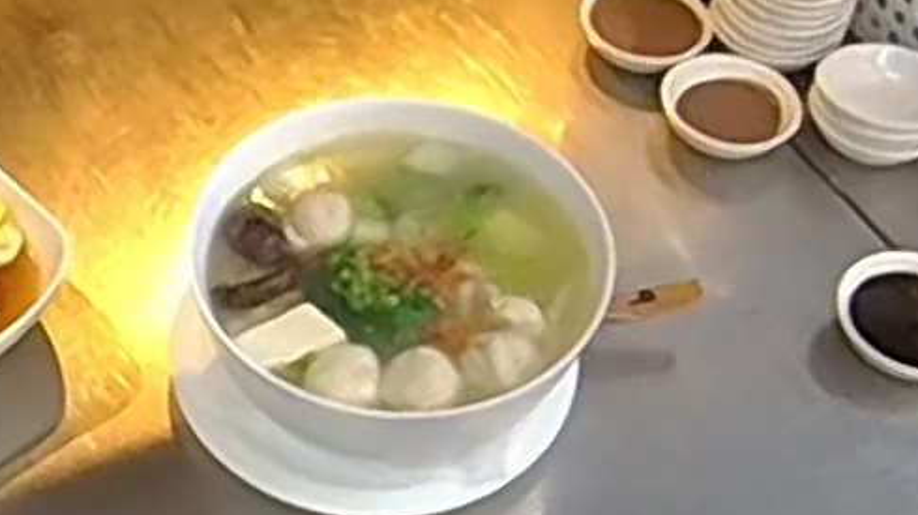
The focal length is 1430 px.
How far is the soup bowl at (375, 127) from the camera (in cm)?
67.0
